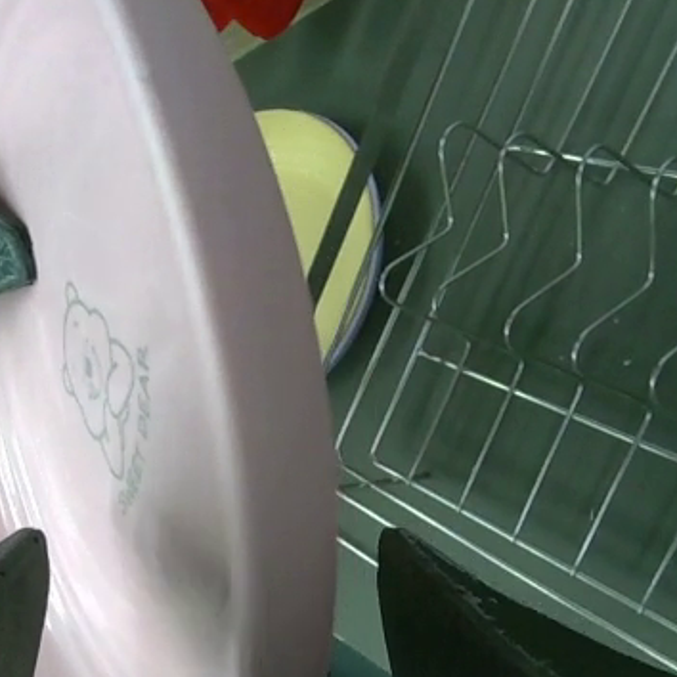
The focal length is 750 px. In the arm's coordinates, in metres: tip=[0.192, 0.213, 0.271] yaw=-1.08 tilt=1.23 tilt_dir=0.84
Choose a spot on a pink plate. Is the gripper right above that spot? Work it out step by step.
Pink plate: pixel (127, 406)
Going straight down, the gripper lands at: (212, 542)
Error right in the picture ~ -0.014 m
Error up in the picture ~ 0.028 m
Picture right, in the arm's axes = (cos(yaw), sin(yaw)) = (cos(-1.08), sin(-1.08)) = (0.471, -0.882)
Picture up, in the arm's axes = (-sin(yaw), cos(yaw)) = (0.882, 0.471)
Move = error right * picture right + error up * picture up = -0.014 * (0.471, -0.882) + 0.028 * (0.882, 0.471) = (0.018, 0.026) m
Goal = tip + move = (0.192, 0.213) + (0.018, 0.026) = (0.210, 0.239) m
Length of the move = sqrt(0.018**2 + 0.026**2) = 0.032 m
Lined up (within 0.02 m)? 0.032 >= 0.02, so no
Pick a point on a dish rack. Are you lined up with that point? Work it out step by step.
Dish rack: pixel (586, 391)
Going straight down, the gripper lands at: (212, 542)
Error right in the picture ~ -0.003 m
Error up in the picture ~ 0.086 m
Picture right, in the arm's axes = (cos(yaw), sin(yaw)) = (cos(-1.08), sin(-1.08)) = (0.471, -0.882)
Picture up, in the arm's axes = (-sin(yaw), cos(yaw)) = (0.882, 0.471)
Move = error right * picture right + error up * picture up = -0.003 * (0.471, -0.882) + 0.086 * (0.882, 0.471) = (0.074, 0.043) m
Goal = tip + move = (0.192, 0.213) + (0.074, 0.043) = (0.266, 0.256) m
Length of the move = sqrt(0.074**2 + 0.043**2) = 0.086 m
Lined up (within 0.02 m)? 0.086 >= 0.02, so no
